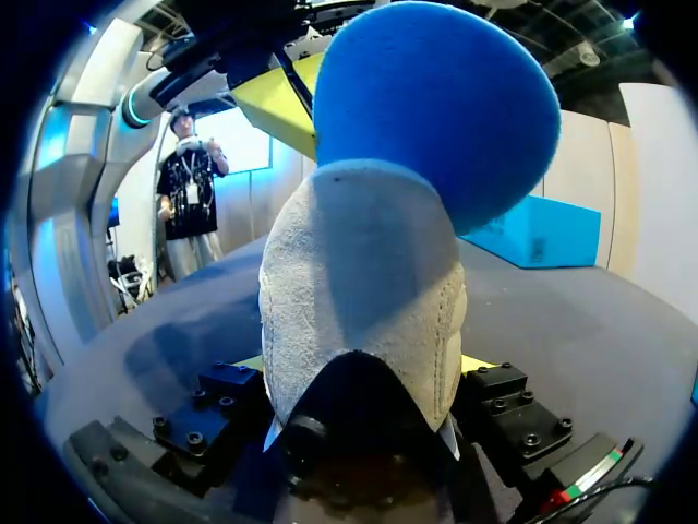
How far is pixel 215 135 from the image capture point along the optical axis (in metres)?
1.520

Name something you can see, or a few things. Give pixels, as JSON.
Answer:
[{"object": "insole", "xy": [436, 109]}]

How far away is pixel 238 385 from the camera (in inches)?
2.56

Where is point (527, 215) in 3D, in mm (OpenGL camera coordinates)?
(300, 98, -337)

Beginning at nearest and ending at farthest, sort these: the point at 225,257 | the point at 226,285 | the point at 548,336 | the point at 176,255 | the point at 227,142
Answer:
the point at 548,336 → the point at 226,285 → the point at 225,257 → the point at 176,255 → the point at 227,142

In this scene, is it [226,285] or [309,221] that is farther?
[226,285]

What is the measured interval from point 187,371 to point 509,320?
12.03 inches

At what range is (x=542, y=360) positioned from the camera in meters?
0.136

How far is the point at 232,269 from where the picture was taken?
1.270ft

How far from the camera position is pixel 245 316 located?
223 mm

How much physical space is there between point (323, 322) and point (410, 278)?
27mm

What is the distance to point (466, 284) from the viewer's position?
30.4cm

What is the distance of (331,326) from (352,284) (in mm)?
13

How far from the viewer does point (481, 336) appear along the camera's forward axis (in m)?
0.183

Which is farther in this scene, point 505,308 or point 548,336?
point 505,308

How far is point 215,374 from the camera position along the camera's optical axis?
6.9 cm

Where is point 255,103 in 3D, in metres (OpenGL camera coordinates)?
(-0.034, 0.052, -0.052)

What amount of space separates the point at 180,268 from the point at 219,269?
1.200 metres
